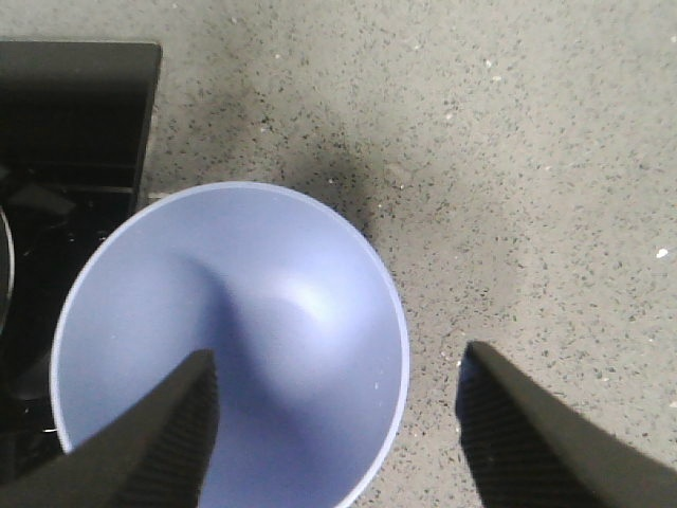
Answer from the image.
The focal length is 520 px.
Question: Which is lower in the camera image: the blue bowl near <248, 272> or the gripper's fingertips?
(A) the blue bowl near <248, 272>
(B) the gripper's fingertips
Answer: B

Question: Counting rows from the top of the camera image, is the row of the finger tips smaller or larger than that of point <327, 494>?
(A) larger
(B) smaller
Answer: B

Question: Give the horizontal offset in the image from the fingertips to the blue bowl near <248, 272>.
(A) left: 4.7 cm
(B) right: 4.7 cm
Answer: A

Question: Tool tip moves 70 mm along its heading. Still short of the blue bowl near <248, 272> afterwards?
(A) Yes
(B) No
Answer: A

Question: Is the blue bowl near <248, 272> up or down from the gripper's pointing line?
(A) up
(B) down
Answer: B

